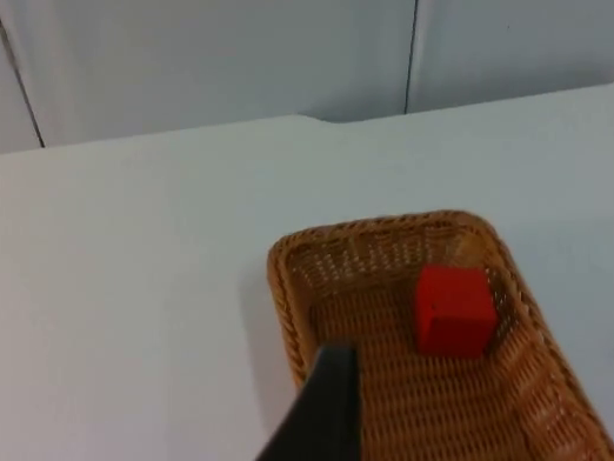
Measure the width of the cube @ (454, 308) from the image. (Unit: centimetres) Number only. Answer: 6.7
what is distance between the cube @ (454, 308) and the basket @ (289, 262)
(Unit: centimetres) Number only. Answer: 13.2
